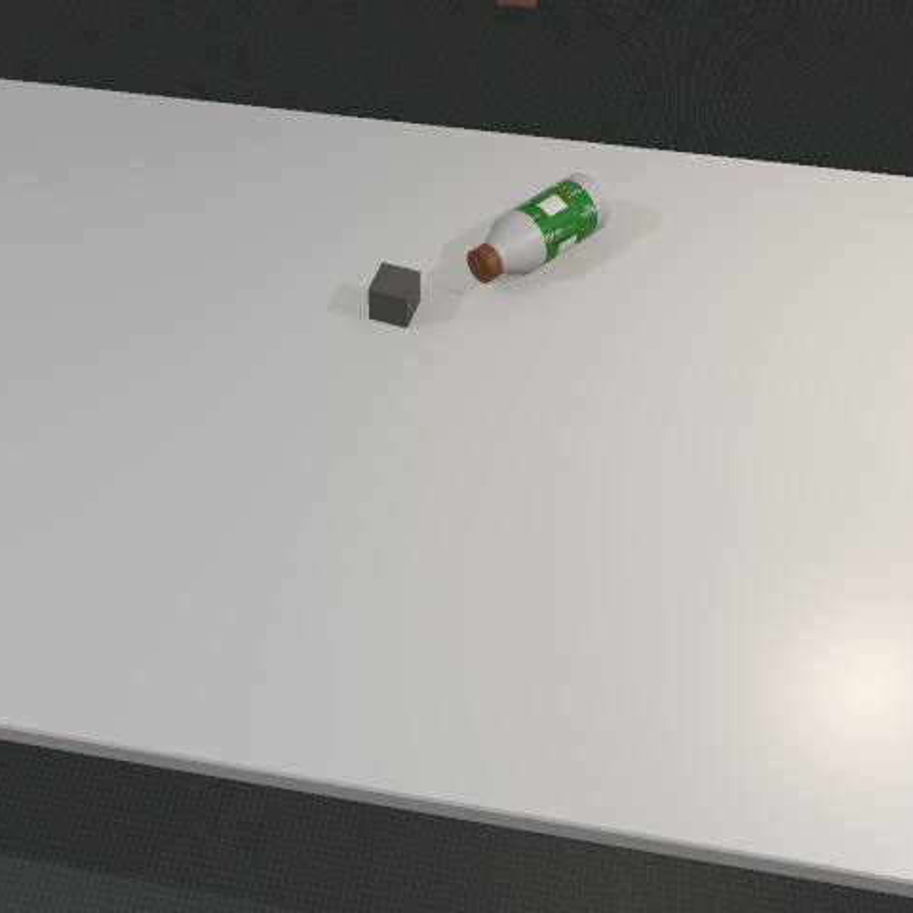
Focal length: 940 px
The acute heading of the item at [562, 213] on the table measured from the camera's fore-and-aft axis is 45°.
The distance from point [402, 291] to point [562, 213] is 15.5 centimeters.
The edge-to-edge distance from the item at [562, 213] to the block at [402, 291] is 4.6 centimeters.
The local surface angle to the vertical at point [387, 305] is 1°.
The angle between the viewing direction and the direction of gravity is 36°.
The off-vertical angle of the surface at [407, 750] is 90°.
